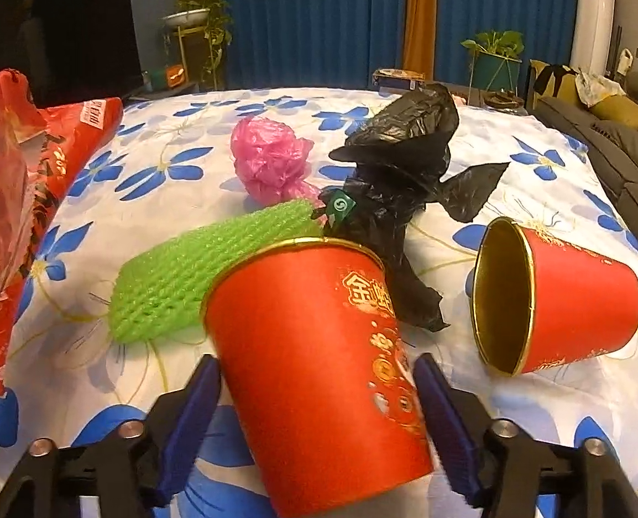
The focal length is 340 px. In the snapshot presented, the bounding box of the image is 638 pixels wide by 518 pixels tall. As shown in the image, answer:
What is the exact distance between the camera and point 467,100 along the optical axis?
1.121 m

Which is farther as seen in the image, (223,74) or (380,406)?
(223,74)

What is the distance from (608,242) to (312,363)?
11.54 inches

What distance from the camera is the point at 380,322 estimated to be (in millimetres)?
108

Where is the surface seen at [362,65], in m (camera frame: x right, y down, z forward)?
(0.403, -1.799, 2.799)

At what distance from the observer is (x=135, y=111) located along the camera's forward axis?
0.535 metres

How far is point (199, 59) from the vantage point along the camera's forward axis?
198.4 centimetres

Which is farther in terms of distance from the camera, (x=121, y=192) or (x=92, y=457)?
(x=121, y=192)

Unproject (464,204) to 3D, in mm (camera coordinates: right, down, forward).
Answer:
(66, -26, 145)

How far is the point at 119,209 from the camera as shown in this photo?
0.265m

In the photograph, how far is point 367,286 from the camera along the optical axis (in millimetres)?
116

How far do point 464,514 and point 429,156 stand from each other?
0.541ft

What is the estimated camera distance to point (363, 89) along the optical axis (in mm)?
2939

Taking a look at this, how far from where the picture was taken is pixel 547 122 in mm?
1791

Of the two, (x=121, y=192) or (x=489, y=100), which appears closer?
(x=121, y=192)

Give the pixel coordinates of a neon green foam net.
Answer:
(186, 276)

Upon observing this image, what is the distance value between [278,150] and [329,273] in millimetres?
137

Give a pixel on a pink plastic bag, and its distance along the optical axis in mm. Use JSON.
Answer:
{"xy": [272, 159], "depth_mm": 219}

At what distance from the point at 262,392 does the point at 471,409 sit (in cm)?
6.1
